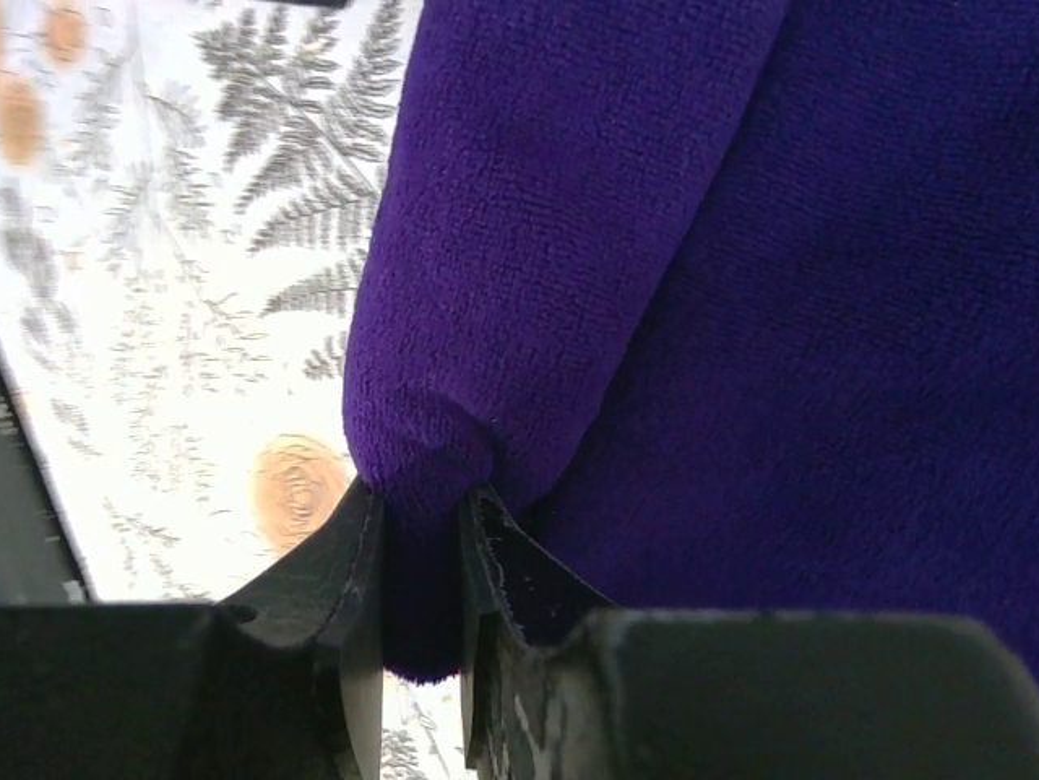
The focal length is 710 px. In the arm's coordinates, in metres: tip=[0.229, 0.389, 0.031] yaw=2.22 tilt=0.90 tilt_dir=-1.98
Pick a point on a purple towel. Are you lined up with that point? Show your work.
Purple towel: pixel (734, 307)
Spot straight below the gripper: (476, 460)
Gap right in the picture ~ 0.056 m
Gap up in the picture ~ 0.036 m
Picture right, in the arm's axes = (cos(yaw), sin(yaw)) = (cos(2.22), sin(2.22)) = (-0.605, 0.797)
Picture up, in the arm's axes = (-sin(yaw), cos(yaw)) = (-0.797, -0.605)
Move = gap right * picture right + gap up * picture up = 0.056 * (-0.605, 0.797) + 0.036 * (-0.797, -0.605) = (-0.063, 0.023) m
Goal = tip + move = (0.229, 0.389) + (-0.063, 0.023) = (0.166, 0.412) m
Length of the move = sqrt((-0.063)**2 + 0.023**2) = 0.067 m
Lined up (within 0.02 m)? 0.067 >= 0.02, so no
